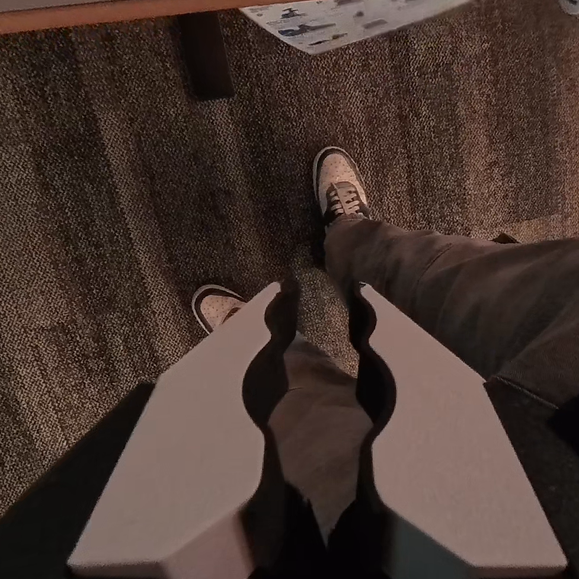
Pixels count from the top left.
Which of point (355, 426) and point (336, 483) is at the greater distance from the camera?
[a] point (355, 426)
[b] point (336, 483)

[a]

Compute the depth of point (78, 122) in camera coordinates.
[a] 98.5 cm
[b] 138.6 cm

[a]

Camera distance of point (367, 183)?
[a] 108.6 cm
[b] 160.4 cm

[a]

